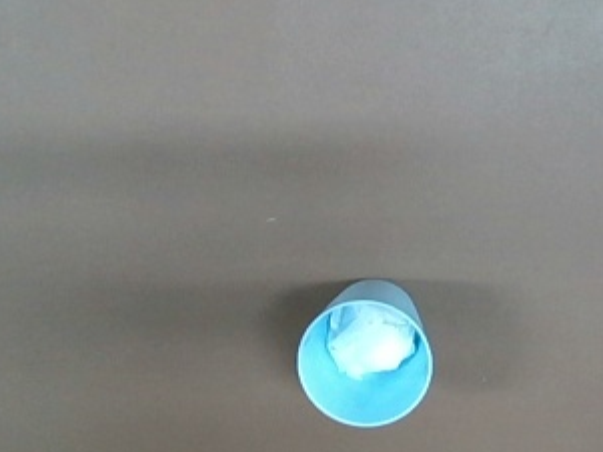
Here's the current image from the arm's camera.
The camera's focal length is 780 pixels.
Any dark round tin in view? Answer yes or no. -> no
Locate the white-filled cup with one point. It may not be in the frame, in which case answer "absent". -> (365,351)
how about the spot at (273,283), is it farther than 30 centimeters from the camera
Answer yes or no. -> yes
